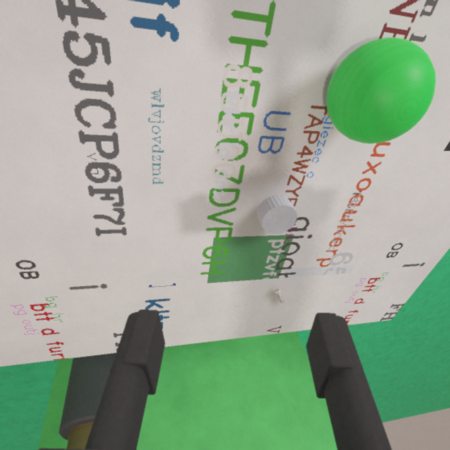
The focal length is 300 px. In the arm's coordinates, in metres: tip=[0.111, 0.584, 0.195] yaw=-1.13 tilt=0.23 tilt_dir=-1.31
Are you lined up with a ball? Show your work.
Ball: pixel (381, 90)
Spot straight below the gripper: (199, 186)
Offset right in the image ≈ 0.093 m
Offset up in the image ≈ 0.078 m
Image right, in the arm's axes = (cos(yaw), sin(yaw)) = (cos(-1.13), sin(-1.13)) = (0.427, -0.904)
Image up, in the arm's axes = (-sin(yaw), cos(yaw)) = (0.904, 0.427)
Move = offset right · image right + offset up · image up = 0.093 · (0.427, -0.904) + 0.078 · (0.904, 0.427) = (0.110, -0.051) m
Target = tip + move = (0.111, 0.584) + (0.110, -0.051) = (0.221, 0.533) m
Length of the move = √(0.110² + (-0.051)²) = 0.121 m
Lined up (within 0.02 m)? 0.121 ≥ 0.02, so no
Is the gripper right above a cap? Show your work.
Cap: pixel (276, 214)
Spot straight below the gripper: (199, 186)
Offset right in the image ≈ 0.061 m
Offset up in the image ≈ -0.026 m
Image right, in the arm's axes = (cos(yaw), sin(yaw)) = (cos(-1.13), sin(-1.13)) = (0.427, -0.904)
Image up, in the arm's axes = (-sin(yaw), cos(yaw)) = (0.904, 0.427)
Move = offset right · image right + offset up · image up = 0.061 · (0.427, -0.904) + (-0.026) · (0.904, 0.427) = (0.003, -0.066) m
Target = tip + move = (0.111, 0.584) + (0.003, -0.066) = (0.114, 0.518) m
Length of the move = √(0.003² + (-0.066)²) = 0.066 m
Lined up (within 0.02 m)? 0.066 ≥ 0.02, so no
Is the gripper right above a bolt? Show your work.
Bolt: pixel (278, 293)
Spot straight below the gripper: (199, 186)
Offset right in the image ≈ 0.079 m
Offset up in the image ≈ -0.144 m
Image right, in the arm's axes = (cos(yaw), sin(yaw)) = (cos(-1.13), sin(-1.13)) = (0.427, -0.904)
Image up, in the arm's axes = (-sin(yaw), cos(yaw)) = (0.904, 0.427)
Move = offset right · image right + offset up · image up = 0.079 · (0.427, -0.904) + (-0.144) · (0.904, 0.427) = (-0.096, -0.133) m
Target = tip + move = (0.111, 0.584) + (-0.096, -0.133) = (0.015, 0.451) m
Length of the move = √((-0.096)² + (-0.133)²) = 0.164 m
Lined up (within 0.02 m)? 0.164 ≥ 0.02, so no
